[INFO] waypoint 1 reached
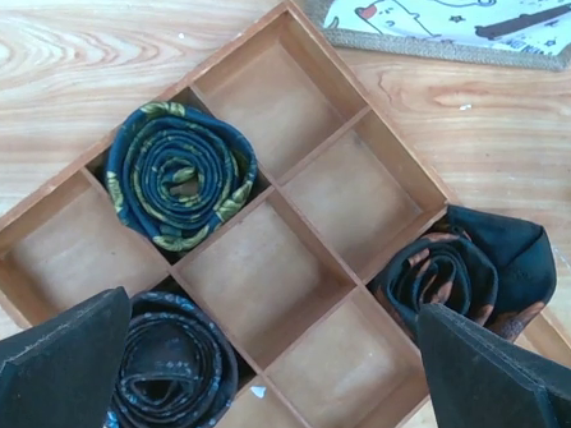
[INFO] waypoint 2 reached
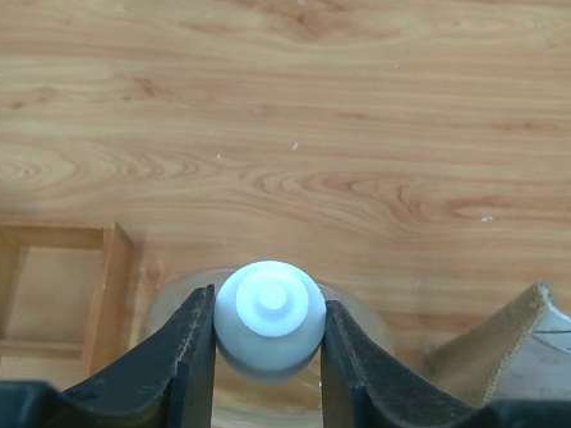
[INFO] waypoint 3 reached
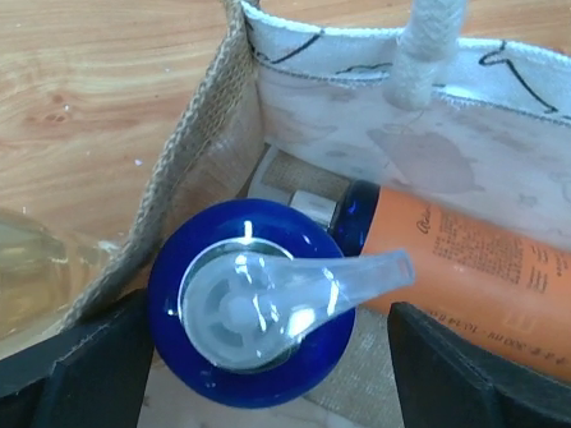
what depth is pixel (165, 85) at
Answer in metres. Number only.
0.279
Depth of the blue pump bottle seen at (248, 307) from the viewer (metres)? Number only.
0.107
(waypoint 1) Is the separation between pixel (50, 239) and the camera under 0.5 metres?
Yes
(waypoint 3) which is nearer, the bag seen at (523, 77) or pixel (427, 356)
pixel (427, 356)
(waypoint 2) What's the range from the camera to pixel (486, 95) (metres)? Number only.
0.449
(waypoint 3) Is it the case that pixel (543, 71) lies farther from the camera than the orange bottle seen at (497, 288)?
No
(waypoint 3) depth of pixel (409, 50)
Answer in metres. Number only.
0.136
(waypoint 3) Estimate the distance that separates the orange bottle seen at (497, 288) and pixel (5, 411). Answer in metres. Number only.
0.192
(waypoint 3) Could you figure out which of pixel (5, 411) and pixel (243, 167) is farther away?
pixel (243, 167)
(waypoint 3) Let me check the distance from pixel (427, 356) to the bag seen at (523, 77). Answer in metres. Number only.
0.082
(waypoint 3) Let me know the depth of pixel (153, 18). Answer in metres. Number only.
0.284
